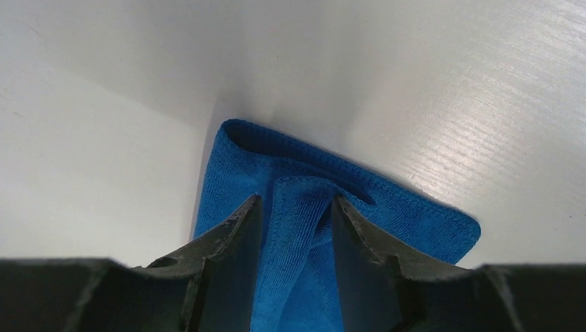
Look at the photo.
Need depth of the blue towel near (280, 154) from the camera. Report lengths in cm. Number only. Answer: 15.8
Need depth of pixel (52, 169) from the camera. Report lengths in cm. Number only. Answer: 23.9
Need depth of pixel (81, 20) from the camera. Report lengths in cm. Number only. Answer: 14.8
Need depth of pixel (20, 126) from the camera. Report lengths in cm. Number only. Answer: 21.4
